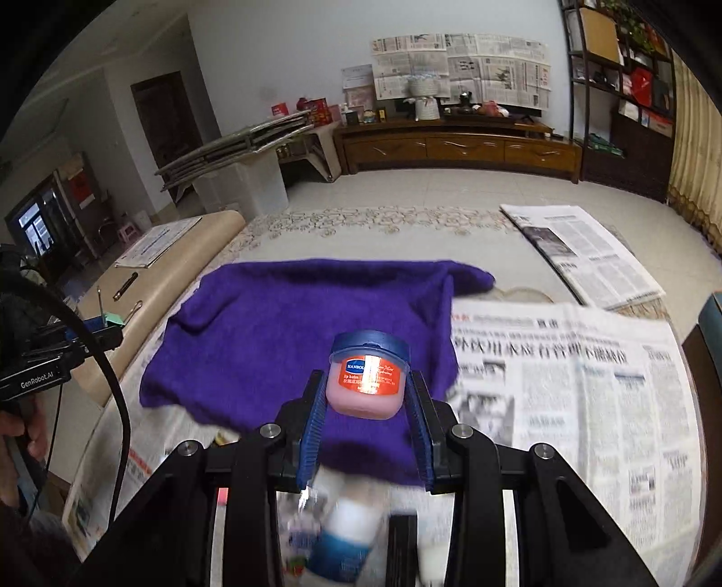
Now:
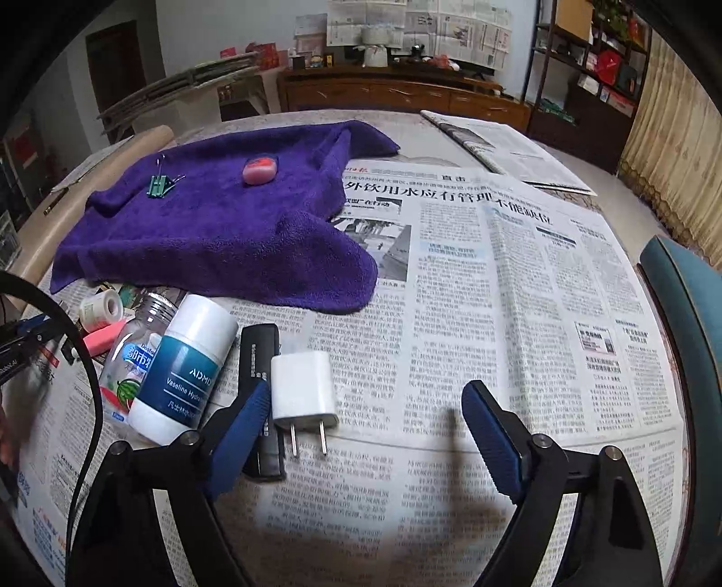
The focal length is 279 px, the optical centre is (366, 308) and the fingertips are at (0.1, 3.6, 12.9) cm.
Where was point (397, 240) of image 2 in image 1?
[504, 418]
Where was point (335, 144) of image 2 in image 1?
[442, 298]
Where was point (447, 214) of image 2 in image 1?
[544, 378]
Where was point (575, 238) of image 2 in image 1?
[644, 371]
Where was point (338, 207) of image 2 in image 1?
[453, 381]
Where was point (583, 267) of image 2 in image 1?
[646, 406]
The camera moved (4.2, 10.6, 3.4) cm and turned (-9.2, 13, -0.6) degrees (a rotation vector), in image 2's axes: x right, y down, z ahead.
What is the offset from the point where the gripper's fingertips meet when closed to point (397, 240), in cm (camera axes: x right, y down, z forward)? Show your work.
Match in image 1: (504, 418)
Lens distortion: too large to triangulate
Depth ≈ 19.5 cm
Right of the camera ≈ 2.2 cm
Down from the camera ≈ -4.9 cm
Offset = (right, down, depth) − fingertips = (2.2, -4.9, 19.5) − (0.1, 3.6, 12.9) = (2.1, -8.5, 6.6) cm
Is that point where the fingertips would close? no
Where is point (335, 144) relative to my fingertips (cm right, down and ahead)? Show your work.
Match in image 1: (442, 298)
Lens distortion: too large to triangulate
Depth ≈ 22.4 cm
Right of the camera ≈ -2.9 cm
Down from the camera ≈ -15.1 cm
Offset = (right, down, depth) − fingertips = (-2.9, -15.1, 22.4) − (0.1, 3.6, 12.9) = (-3.0, -18.7, 9.5) cm
Is that point where the fingertips would close? no
